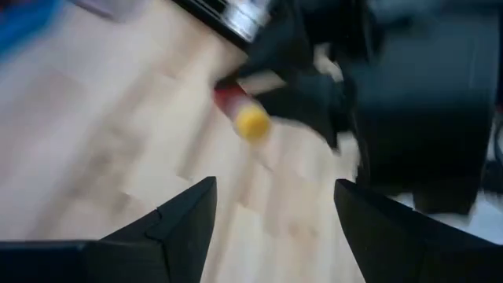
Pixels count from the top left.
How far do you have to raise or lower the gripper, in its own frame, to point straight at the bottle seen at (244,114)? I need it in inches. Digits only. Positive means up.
1.1
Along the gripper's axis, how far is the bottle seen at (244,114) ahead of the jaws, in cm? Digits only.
2.4
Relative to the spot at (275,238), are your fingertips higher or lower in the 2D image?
higher
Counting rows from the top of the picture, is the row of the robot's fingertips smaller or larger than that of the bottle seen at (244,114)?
larger
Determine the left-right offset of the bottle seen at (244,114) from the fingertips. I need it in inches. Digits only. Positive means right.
-0.6
